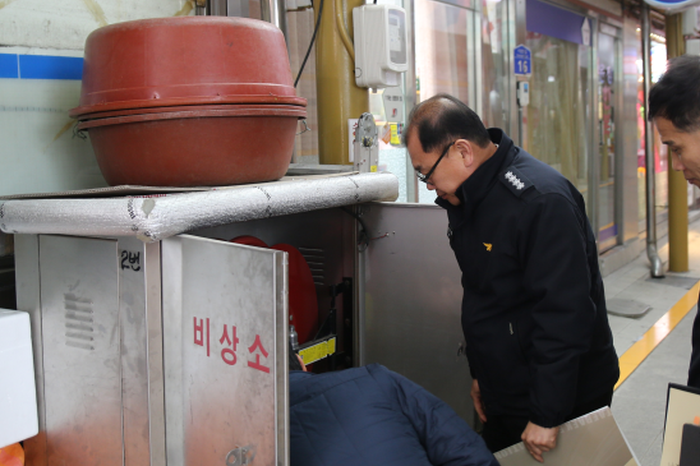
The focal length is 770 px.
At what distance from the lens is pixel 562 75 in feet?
26.1

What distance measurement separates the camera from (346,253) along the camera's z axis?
3.00m

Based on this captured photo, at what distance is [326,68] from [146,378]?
2.04 meters

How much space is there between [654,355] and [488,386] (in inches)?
142

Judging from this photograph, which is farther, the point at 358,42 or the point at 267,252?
the point at 358,42

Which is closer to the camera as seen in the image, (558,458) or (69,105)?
(558,458)

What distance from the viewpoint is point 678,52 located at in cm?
737

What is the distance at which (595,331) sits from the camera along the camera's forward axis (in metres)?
2.31

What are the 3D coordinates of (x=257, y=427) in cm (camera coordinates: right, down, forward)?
(-20, 41, 166)

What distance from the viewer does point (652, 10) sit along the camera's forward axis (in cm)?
1030

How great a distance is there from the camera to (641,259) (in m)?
9.07

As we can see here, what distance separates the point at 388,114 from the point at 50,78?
5.79 feet

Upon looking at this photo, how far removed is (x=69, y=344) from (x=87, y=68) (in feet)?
2.53

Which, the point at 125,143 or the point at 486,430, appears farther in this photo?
the point at 486,430

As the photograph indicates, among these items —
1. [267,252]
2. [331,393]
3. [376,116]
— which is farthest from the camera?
[376,116]

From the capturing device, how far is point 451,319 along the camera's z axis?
8.98ft

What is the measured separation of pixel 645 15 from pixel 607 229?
256 centimetres

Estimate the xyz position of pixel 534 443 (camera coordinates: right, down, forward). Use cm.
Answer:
(52, 59, 216)

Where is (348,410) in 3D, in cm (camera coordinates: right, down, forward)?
(0, 42, 186)

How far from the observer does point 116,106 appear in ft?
6.79

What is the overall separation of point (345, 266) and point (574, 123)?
5.94 meters

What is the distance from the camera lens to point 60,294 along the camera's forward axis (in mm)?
2072

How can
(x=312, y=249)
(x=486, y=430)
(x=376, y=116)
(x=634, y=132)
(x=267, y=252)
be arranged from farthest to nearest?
(x=634, y=132)
(x=376, y=116)
(x=312, y=249)
(x=486, y=430)
(x=267, y=252)
